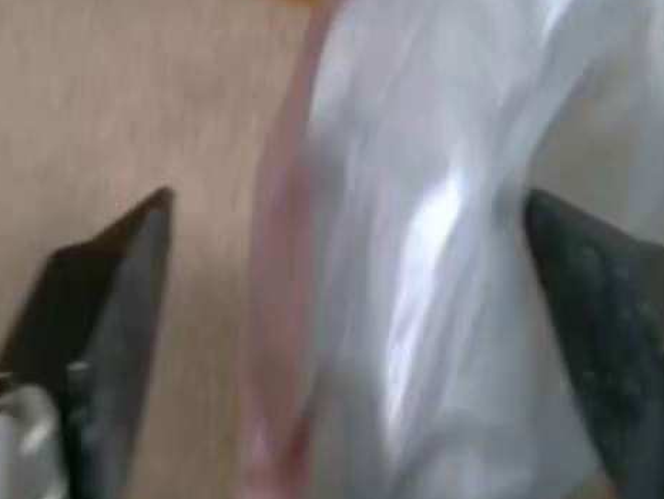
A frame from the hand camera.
Tell me the distance between the camera and the spot at column 80, row 29. In millimeters, please. Answer: 426
Measure the straight-line distance from the spot at column 7, row 136 to the spot at column 46, row 174. In millimeters, please. Answer: 28
As seen in the photo, which lies farther from the camera: the spot at column 227, row 427 or the spot at column 124, row 42? Answer: spot at column 124, row 42
Which is the far one, the spot at column 156, row 461 or the spot at column 234, row 234? Answer: spot at column 234, row 234
Work out how far the spot at column 7, row 136 is from the camera's viewpoint. In millimeters, please. Answer: 385
What's the spatial distance between the spot at column 234, row 234 and the spot at column 227, row 427? In millimeters, please. Answer: 89
